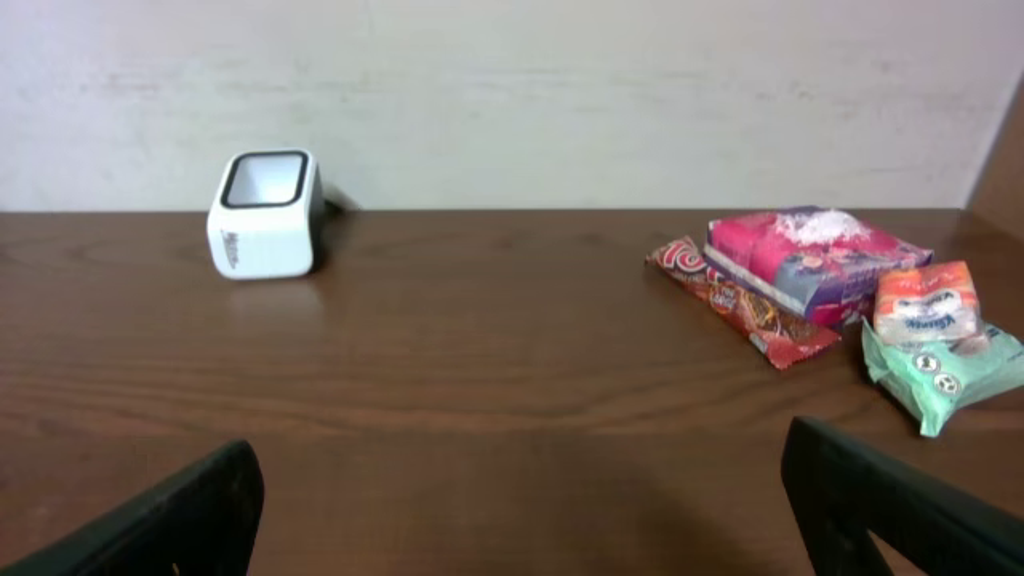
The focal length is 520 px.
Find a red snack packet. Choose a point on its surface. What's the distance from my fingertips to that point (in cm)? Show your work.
Where the fingertips would meet: at (506, 476), depth: about 9.5 cm
Red snack packet: at (788, 338), depth: about 37.3 cm
Forward = object depth - fingertip depth = 37.3 - 9.5 = 27.8 cm
Right of the fingertips: about 20.3 cm
Down from the fingertips: about 0.3 cm
Distance = sqrt(forward^2 + right^2 + down^2) = sqrt(27.8^2 + 20.3^2 + 0.3^2) = 34.4 cm
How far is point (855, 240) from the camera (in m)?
0.406
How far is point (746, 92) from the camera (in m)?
0.547
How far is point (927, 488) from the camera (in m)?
0.067
